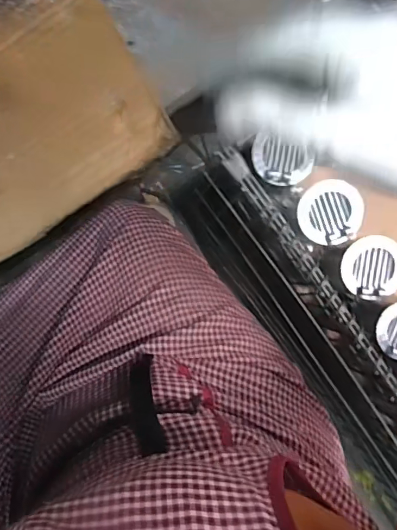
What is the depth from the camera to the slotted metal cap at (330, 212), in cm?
61.6
